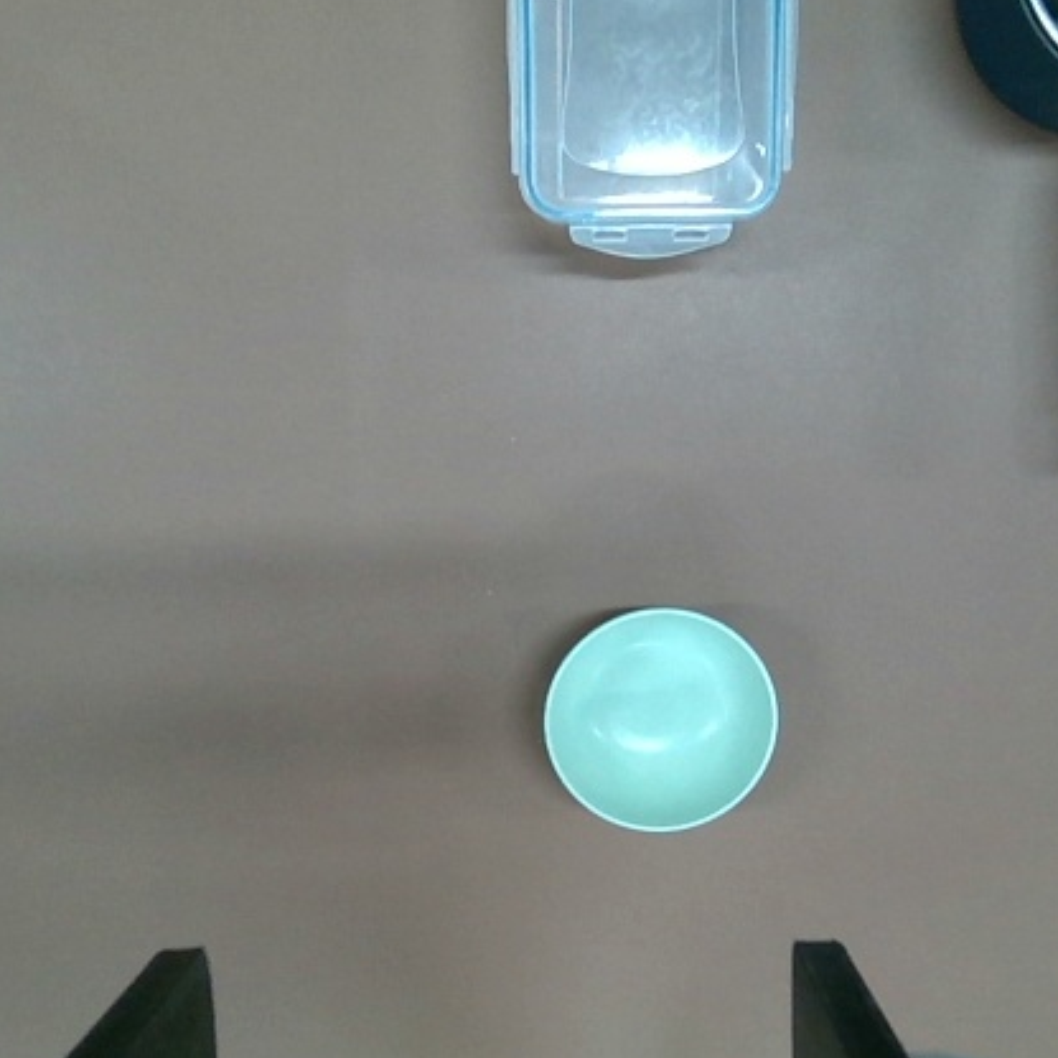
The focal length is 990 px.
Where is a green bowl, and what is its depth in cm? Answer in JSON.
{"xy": [662, 718], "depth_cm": 61.8}
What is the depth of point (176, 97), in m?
0.552
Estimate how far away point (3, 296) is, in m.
0.574
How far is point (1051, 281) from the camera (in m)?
0.569
